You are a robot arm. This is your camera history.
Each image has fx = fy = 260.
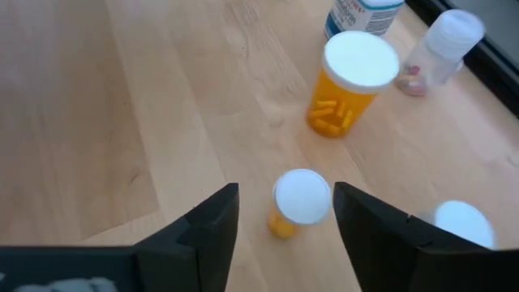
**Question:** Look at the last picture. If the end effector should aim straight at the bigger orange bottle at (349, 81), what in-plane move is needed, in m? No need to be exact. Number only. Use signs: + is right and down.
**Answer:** (0.04, -0.04)

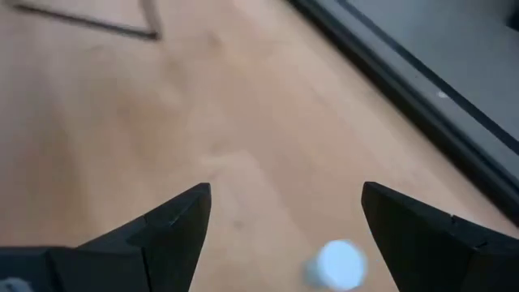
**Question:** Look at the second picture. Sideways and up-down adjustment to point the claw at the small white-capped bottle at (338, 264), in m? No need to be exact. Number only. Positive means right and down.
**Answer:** (0.03, 0.05)

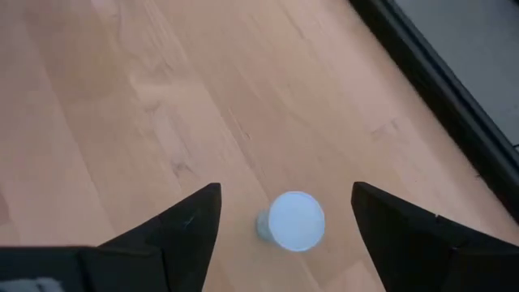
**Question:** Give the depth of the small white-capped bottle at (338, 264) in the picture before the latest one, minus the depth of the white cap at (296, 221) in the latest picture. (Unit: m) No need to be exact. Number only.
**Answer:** 0.03

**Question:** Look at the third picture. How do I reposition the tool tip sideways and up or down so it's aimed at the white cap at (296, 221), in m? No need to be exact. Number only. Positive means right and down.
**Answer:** (0.00, 0.01)

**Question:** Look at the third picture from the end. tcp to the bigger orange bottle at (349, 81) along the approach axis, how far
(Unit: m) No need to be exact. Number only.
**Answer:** 0.05

